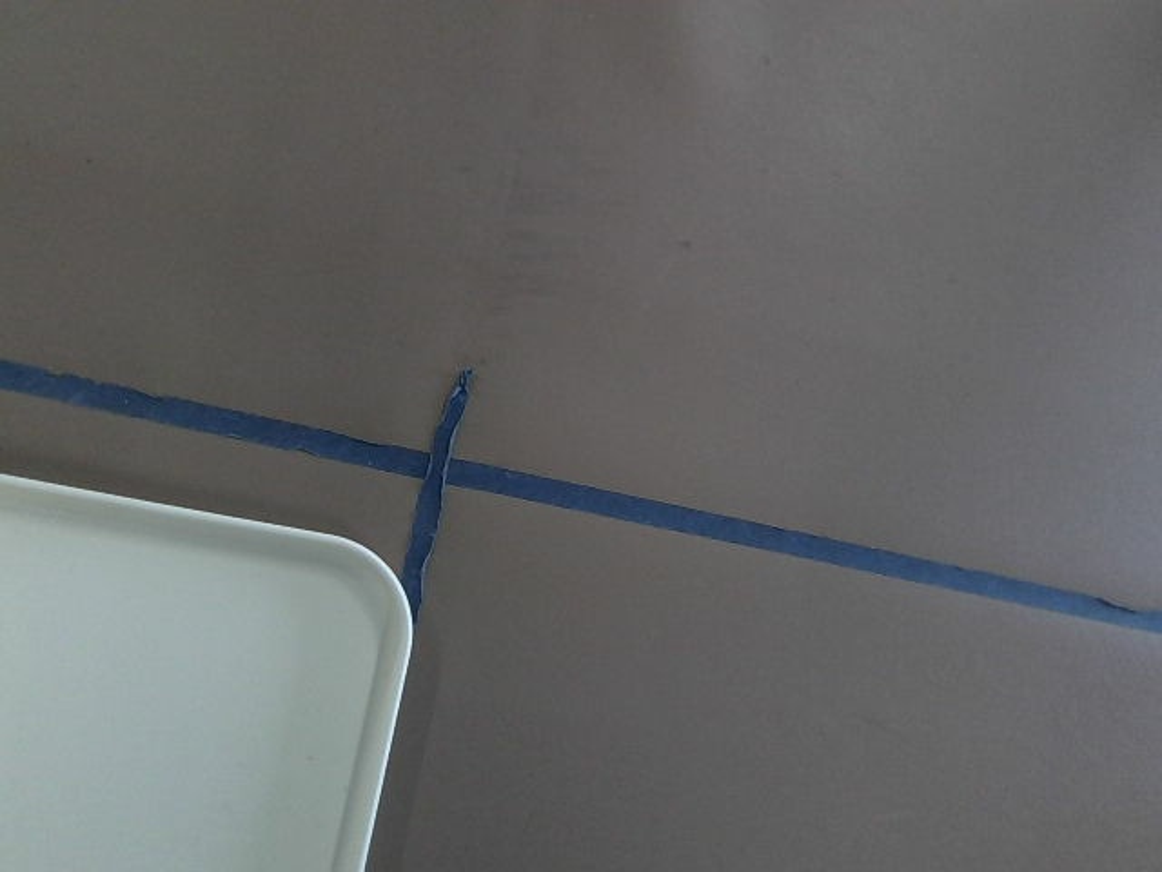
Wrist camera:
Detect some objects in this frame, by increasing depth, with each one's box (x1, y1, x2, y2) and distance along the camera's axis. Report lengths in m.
- white plastic tray: [0, 476, 410, 872], 0.284 m
- blue tape: [0, 360, 1162, 634], 0.291 m
- blue tape: [401, 371, 472, 621], 0.311 m

